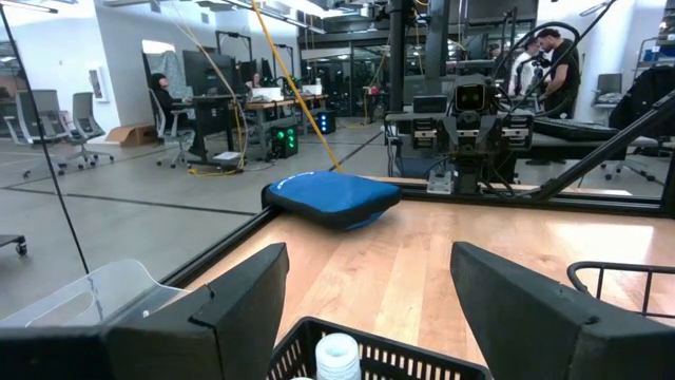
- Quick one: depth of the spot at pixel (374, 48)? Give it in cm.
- about 551.0 centimeters
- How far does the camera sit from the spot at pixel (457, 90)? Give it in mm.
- about 552 millimeters
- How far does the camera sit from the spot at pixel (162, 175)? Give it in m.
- about 4.321 meters
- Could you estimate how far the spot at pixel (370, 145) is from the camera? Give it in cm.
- about 507.6 centimeters
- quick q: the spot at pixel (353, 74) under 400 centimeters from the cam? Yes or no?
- no
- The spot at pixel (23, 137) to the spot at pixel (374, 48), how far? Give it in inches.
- about 188.6 inches
